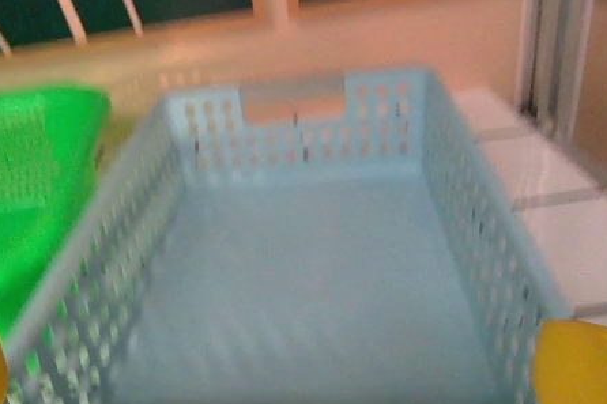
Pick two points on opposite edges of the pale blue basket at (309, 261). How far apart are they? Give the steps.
Actual size ≈ 21.0 cm
Edge pixels: (50, 270), (547, 273)
Apparent size = sqrt((547 - 50)^2 + (273 - 270)^2) = 497 px
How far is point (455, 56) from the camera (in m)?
0.525
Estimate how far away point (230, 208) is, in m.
0.404
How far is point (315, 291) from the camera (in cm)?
32.1
